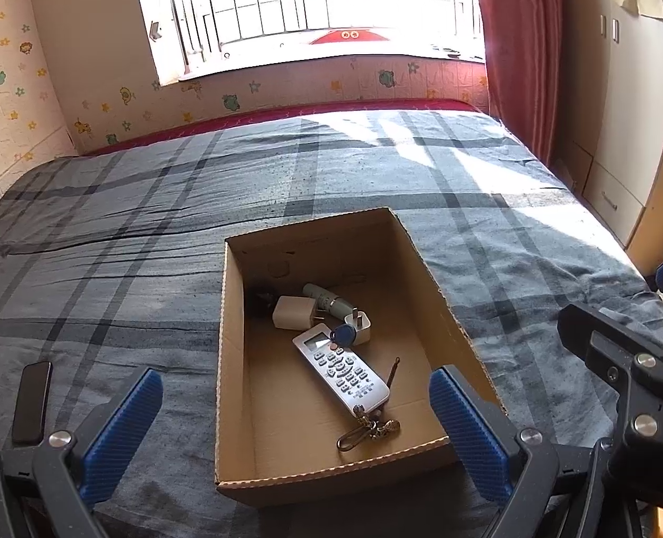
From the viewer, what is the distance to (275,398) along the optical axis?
0.343 metres

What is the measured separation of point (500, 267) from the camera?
1.537 ft

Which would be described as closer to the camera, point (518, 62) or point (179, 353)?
point (179, 353)

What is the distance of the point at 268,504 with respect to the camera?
23.3cm

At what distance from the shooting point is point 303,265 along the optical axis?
17.29 inches

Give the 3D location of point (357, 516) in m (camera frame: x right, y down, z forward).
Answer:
(0.032, 0.230, 0.239)

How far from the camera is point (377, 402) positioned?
31.1 cm

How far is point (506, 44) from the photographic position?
95.2 centimetres

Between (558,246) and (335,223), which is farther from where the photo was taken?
(558,246)

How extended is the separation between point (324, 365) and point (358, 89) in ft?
4.221

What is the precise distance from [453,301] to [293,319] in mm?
222

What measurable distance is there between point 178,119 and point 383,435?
1542 mm

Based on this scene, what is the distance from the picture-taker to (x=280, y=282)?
447 millimetres

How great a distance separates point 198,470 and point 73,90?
1827mm

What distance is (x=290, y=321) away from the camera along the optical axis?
0.404m

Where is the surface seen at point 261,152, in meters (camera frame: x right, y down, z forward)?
(-0.189, -0.325, 0.846)

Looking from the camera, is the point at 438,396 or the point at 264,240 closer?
the point at 438,396

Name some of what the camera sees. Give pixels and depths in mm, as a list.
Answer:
- black phone (32, 403): 302 mm
- white charger cube (291, 313): 406 mm
- white remote control (341, 375): 337 mm
- open brown cardboard box (231, 375): 268 mm
- grey checked bedsheet (114, 239): 617 mm
